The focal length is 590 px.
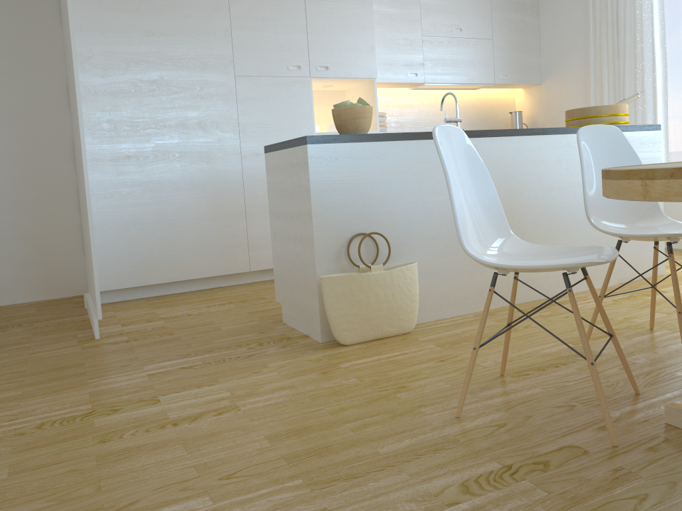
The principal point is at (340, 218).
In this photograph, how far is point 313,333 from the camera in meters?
2.79

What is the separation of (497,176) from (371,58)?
2.09 m

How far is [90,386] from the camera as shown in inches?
91.3

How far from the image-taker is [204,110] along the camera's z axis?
4233 millimetres

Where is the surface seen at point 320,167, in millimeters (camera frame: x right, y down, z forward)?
(-92, -232, 2681)

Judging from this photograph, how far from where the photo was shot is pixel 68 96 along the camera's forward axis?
4.39 metres

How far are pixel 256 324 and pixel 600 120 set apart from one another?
242cm

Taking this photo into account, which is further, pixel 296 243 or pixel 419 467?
pixel 296 243

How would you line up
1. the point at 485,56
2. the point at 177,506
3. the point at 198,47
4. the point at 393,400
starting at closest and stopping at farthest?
the point at 177,506 → the point at 393,400 → the point at 198,47 → the point at 485,56

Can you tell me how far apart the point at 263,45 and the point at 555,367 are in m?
3.21

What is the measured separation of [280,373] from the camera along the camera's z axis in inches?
91.1

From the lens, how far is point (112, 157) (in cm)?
397

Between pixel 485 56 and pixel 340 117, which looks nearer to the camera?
pixel 340 117

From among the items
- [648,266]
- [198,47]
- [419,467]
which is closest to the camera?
[419,467]

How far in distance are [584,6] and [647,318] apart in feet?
11.8

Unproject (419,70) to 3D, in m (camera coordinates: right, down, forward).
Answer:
(0.70, -1.32, 5.25)

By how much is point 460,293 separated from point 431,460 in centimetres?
158

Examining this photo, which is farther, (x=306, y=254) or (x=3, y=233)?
(x=3, y=233)

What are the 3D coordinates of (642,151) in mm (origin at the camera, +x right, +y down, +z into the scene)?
(1849, -411, 3616)

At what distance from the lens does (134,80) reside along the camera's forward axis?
4021mm

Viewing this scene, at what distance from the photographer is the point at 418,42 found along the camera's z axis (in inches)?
206

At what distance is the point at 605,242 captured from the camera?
350cm

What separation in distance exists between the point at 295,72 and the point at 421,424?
3.32 meters
